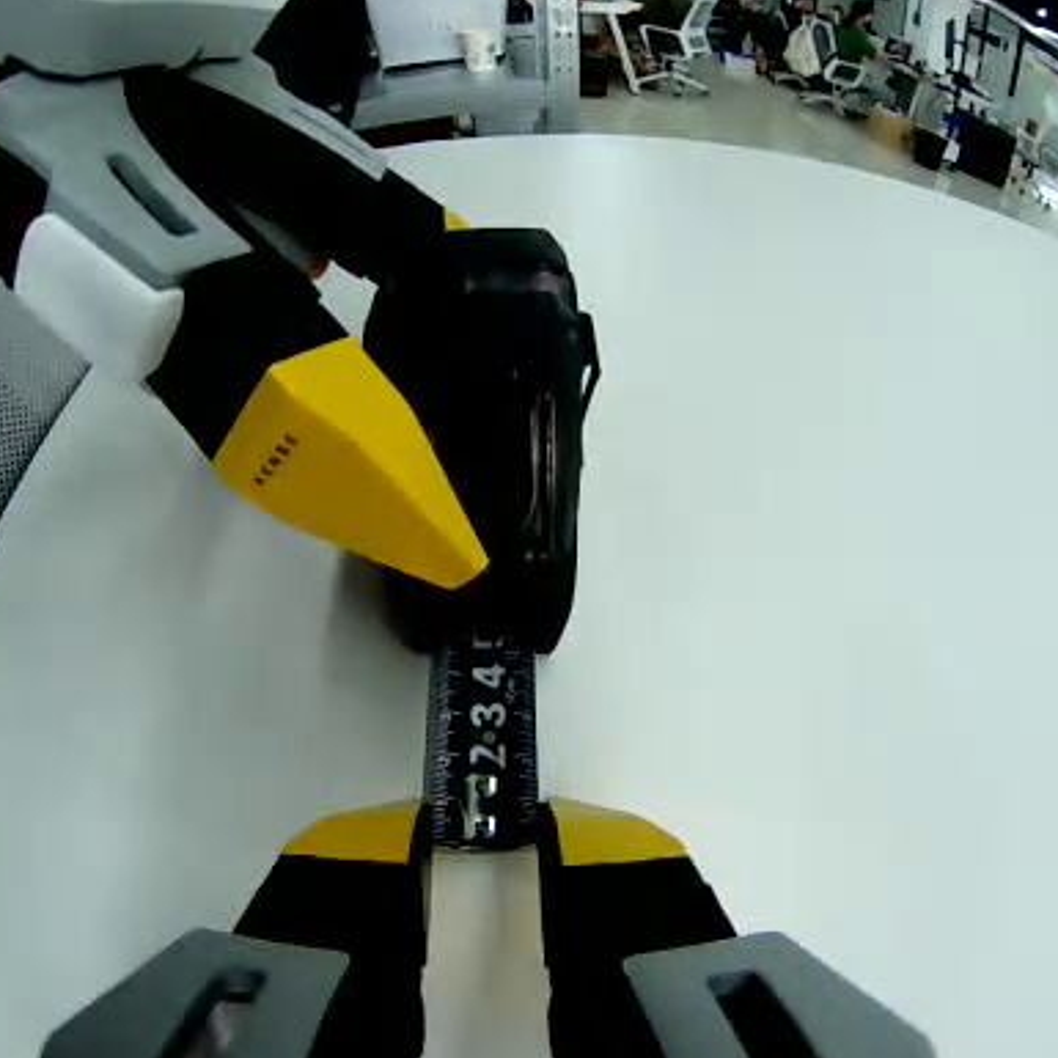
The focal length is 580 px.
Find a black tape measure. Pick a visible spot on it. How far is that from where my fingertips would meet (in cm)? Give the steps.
Where the fingertips would meet: at (489, 795), depth: about 12.5 cm
Black tape measure: at (482, 754), depth: about 11.2 cm
Ahead = object depth - fingertip depth = 11.2 - 12.5 = -1.3 cm
Right of the fingertips: about -0.2 cm
Down from the fingertips: about -1.6 cm
Straight-line distance = sqrt(ahead^2 + right^2 + down^2) = sqrt((-1.3)^2 + (-0.2)^2 + (-1.6)^2) = 2.1 cm
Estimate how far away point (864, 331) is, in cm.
22.2
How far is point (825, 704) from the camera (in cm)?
13.0
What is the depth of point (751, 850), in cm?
11.2
